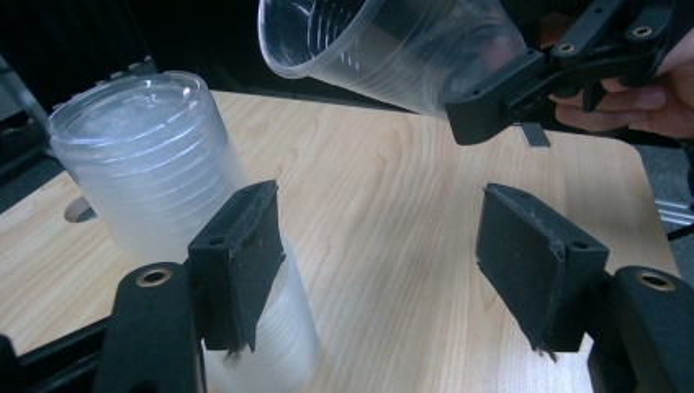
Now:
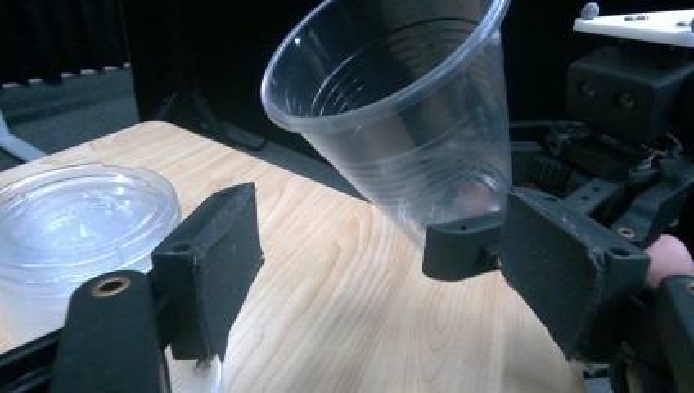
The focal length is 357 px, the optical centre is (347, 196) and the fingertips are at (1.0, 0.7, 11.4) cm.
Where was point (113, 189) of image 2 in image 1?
[150, 91]
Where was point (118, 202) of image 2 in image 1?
[156, 98]
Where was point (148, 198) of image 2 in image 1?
[180, 90]
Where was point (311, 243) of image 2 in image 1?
[356, 160]
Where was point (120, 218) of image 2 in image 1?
[161, 107]
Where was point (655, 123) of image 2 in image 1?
out of view
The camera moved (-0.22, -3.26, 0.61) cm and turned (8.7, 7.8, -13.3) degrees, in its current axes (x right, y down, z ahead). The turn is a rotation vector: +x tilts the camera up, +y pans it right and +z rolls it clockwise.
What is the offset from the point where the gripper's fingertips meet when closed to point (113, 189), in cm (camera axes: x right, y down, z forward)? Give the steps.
Same point in image 1: (150, 91)
Lens distortion: small
With the camera's turn undone = (150, 91) rotated by (-8.7, -7.8, 13.3) degrees = (118, 92)
Shift in y = 92 - 189 = -97 px
Pixels from centre = 92 - 196 = -104 px
Depth = (focal length * move down - pixels from centre * move ahead) / shift = (357 * (-3.26) - (-104) * 0.61) / (-97) = (-1163.82 - (-63.44)) / (-97) = -1100.38 / (-97) = 11.3 cm
Right of the camera = (x - centre x) * depth / focal length = (113 - 347) * 11.3 / 357 = -7.4 cm
Down from the camera = (y - centre y) * depth / focal length = (189 - 196) * 11.3 / 357 = -0.2 cm
From the fingertips = (right, down, depth) - fingertips = (-7.4, -0.2, 11.3) - (1.0, 0.7, 11.4) = (-8.4, -0.9, -0.1) cm
If I closed now, would that point be between the fingertips? no
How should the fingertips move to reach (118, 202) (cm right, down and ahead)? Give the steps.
Same point in image 1: (156, 98)
Lens distortion: small
With the camera's turn undone = (156, 98) rotated by (-8.7, -7.8, 13.3) degrees = (122, 100)
Shift in y = 100 - 202 = -102 px
Pixels from centre = 100 - 196 = -96 px
Depth = (focal length * move down - pixels from centre * move ahead) / shift = (357 * (-3.26) - (-96) * 0.61) / (-102) = (-1163.82 - (-58.56)) / (-102) = -1105.26 / (-102) = 10.8 cm
Right of the camera = (x - centre x) * depth / focal length = (118 - 347) * 10.8 / 357 = -6.9 cm
Down from the camera = (y - centre y) * depth / focal length = (202 - 196) * 10.8 / 357 = 0.2 cm
From the fingertips = (right, down, depth) - fingertips = (-6.9, 0.2, 10.8) - (1.0, 0.7, 11.4) = (-7.9, -0.5, -0.6) cm
If I closed now, would that point be between the fingertips? no
